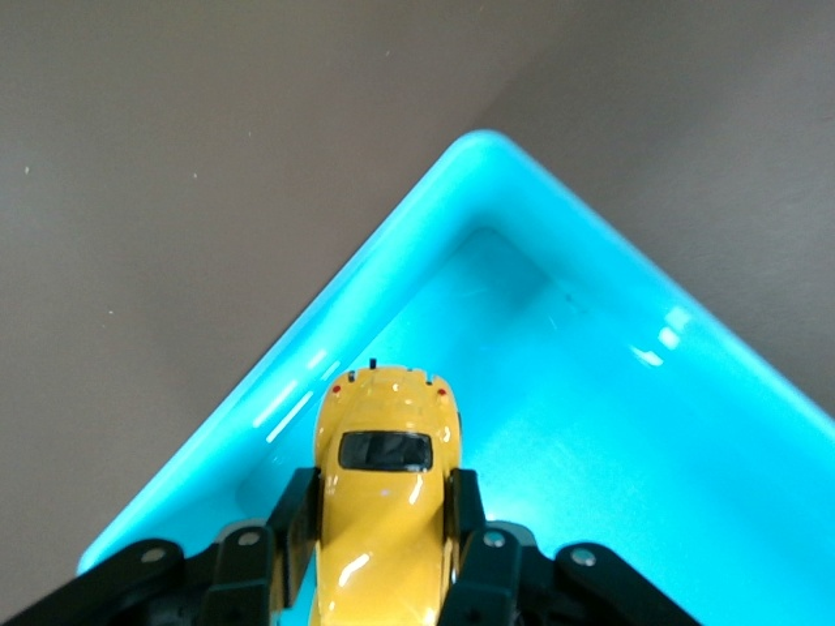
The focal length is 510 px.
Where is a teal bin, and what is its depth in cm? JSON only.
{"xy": [628, 427], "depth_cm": 26.5}
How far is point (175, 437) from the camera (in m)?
0.304
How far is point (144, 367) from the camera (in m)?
0.309
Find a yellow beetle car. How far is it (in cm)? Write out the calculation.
Location: (386, 449)
Edge pixels: (323, 493), (444, 495)
Size in pixels = √((444 − 323)² + (495 − 493)²) = 121 px
Actual size ≈ 3.4 cm
Distance from the camera = focal length × actual size ÷ size in pixels = 510 × 3.4 ÷ 121 = 14.3 cm
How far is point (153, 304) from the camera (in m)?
0.310
